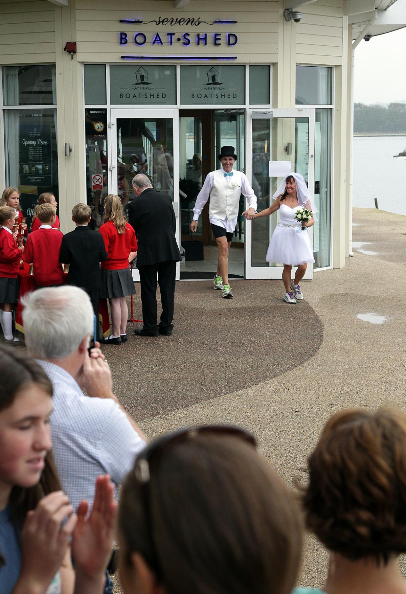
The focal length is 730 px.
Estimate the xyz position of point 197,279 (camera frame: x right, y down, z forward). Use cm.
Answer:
(-9, -31, 1274)

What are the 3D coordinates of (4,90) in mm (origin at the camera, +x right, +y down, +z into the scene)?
(-3366, -3497, 12305)

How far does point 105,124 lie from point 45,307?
10010 mm

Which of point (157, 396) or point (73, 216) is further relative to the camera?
point (73, 216)

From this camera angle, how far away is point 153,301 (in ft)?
28.7

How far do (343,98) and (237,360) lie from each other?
725cm

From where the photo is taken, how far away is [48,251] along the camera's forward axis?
7914 millimetres

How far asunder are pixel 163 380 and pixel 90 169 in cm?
608

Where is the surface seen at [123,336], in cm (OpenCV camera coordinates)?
(-94, 46, 858)

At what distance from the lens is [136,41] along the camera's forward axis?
11.8 meters

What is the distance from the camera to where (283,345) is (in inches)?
331

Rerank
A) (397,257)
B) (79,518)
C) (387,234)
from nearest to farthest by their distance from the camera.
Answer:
(79,518)
(397,257)
(387,234)

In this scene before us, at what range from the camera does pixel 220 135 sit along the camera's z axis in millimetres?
13789

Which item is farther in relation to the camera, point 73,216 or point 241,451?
point 73,216

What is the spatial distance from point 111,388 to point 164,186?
1008 cm

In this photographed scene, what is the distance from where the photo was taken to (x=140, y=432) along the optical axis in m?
2.38

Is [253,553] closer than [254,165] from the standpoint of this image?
Yes

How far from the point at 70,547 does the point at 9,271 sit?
6687mm

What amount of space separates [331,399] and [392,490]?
4.85m

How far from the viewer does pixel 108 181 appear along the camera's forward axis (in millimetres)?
12211

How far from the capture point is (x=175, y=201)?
483 inches

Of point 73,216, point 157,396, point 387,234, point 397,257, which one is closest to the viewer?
point 157,396

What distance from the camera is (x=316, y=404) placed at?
6.30m
